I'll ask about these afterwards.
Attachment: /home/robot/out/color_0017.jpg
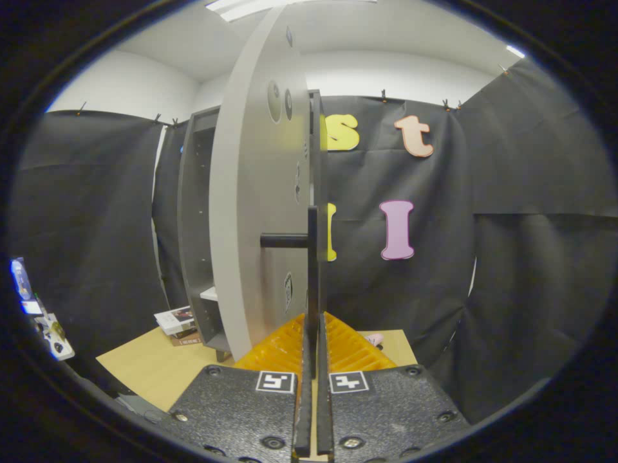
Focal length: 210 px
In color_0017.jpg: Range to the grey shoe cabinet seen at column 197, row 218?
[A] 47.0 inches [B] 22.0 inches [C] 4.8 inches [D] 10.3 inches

B

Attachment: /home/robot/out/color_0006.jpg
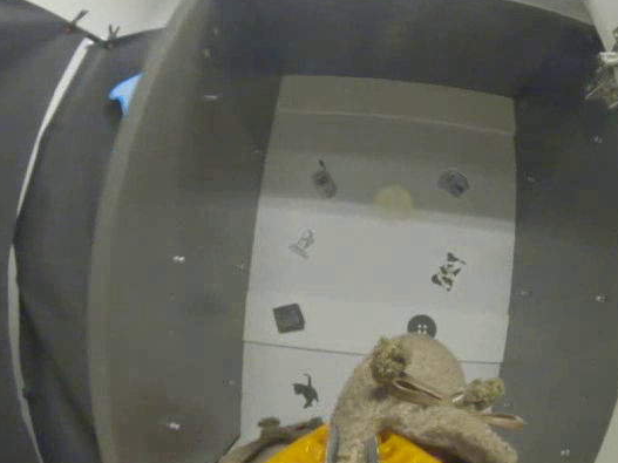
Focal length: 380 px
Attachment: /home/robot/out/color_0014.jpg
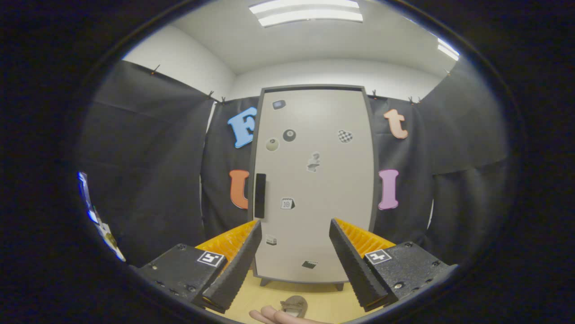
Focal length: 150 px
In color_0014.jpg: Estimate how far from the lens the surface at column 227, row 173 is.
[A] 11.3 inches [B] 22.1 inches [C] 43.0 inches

C

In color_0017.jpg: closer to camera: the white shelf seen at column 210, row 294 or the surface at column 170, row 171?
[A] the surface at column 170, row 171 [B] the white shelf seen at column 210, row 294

B

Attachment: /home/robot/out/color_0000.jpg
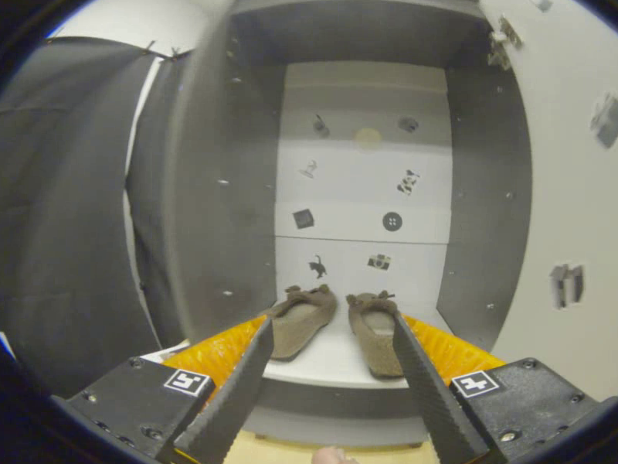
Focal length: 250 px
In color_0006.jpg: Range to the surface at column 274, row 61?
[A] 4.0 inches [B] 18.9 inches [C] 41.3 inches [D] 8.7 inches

B

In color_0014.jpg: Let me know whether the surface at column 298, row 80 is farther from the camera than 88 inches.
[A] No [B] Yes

A

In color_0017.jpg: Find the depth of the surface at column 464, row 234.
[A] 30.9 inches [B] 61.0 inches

A

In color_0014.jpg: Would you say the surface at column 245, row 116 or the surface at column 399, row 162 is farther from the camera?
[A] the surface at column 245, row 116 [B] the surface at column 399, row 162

A

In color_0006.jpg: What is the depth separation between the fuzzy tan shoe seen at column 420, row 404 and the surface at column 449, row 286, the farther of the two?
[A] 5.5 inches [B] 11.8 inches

B

